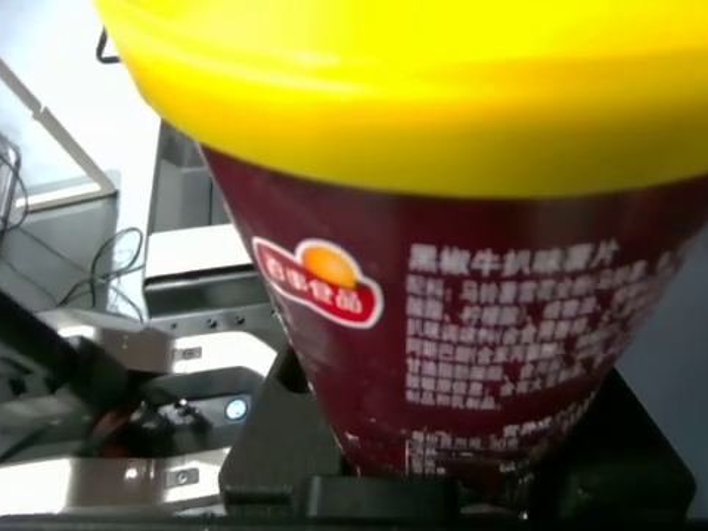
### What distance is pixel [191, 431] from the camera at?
42.5 cm

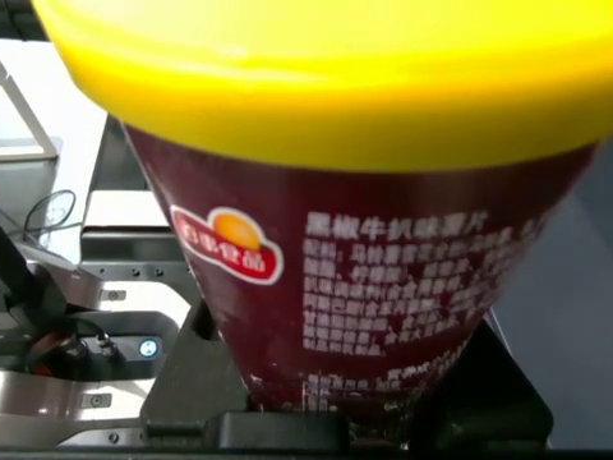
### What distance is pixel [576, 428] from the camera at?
24.7 cm

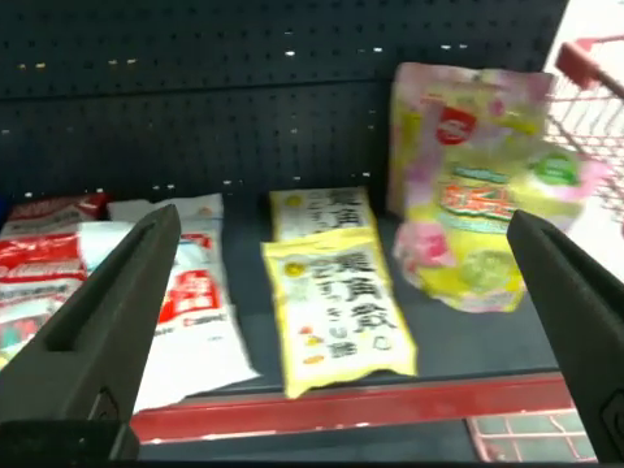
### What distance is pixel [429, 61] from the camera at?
48.4 cm

